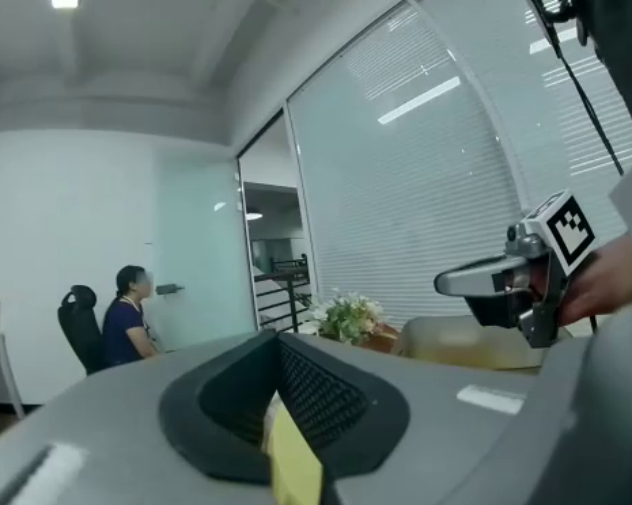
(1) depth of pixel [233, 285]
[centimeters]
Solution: 198.9 centimeters or so.
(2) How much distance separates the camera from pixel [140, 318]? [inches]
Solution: The camera is 40.0 inches from pixel [140, 318].
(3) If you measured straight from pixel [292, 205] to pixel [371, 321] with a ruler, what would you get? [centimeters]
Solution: Looks like 381.3 centimeters.
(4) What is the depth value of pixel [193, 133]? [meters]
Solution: The camera is 1.817 meters from pixel [193, 133].
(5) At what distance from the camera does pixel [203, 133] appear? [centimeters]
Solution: It's 189.5 centimeters away.
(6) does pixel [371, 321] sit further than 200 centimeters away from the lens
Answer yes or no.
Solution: no
